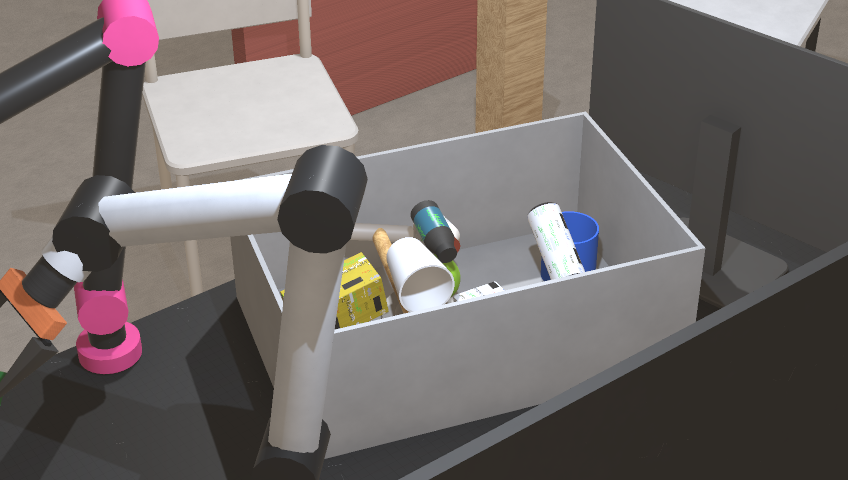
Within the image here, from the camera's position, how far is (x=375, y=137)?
4096mm

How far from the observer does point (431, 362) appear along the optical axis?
1.974 meters

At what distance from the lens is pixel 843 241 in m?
2.148

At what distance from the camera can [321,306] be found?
165.1 cm

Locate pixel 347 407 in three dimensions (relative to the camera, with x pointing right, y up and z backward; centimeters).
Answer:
(-10.5, -22.9, -196.7)

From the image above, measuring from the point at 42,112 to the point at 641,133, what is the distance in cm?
241.2

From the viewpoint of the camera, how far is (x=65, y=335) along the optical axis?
339.2cm

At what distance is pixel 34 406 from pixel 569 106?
7.982ft

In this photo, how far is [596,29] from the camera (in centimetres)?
229.0

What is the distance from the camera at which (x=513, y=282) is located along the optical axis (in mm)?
2325

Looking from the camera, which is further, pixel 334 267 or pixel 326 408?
pixel 326 408

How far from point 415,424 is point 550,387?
0.207 m

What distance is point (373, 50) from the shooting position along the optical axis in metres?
4.120

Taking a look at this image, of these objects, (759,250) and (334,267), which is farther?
(759,250)

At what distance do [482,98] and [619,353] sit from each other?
194.7 centimetres

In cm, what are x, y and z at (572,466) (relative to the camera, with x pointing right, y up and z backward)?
(18.0, -27.5, -174.5)

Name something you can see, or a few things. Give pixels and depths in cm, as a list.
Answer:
- can [554,240]: 220.1 cm
- bottle [434,230]: 215.3 cm

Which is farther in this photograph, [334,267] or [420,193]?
[420,193]
